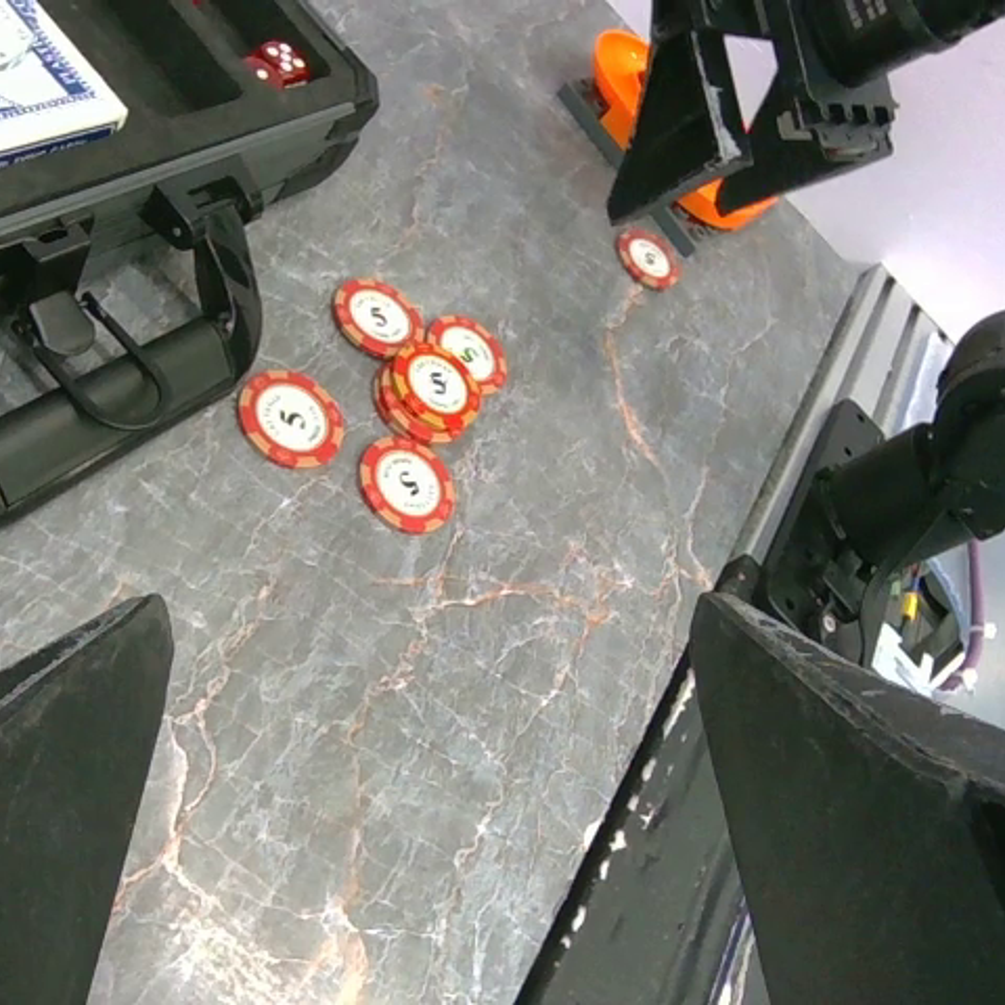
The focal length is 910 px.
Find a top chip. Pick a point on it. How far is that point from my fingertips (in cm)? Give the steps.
Where the fingertips would meet: pixel (429, 618), depth ≈ 14.9 cm
Top chip: pixel (373, 313), depth ≈ 36.8 cm
Forward = object depth - fingertip depth = 36.8 - 14.9 = 21.9 cm
Right of the fingertips ≈ -2.6 cm
Down from the fingertips ≈ -9.7 cm
Straight-line distance = √(forward² + right² + down²) = √(21.9² + (-2.6)² + (-9.7)²) = 24.1 cm
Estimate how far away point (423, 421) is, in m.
0.35
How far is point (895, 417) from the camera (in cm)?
59.0
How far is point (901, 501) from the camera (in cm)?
43.2
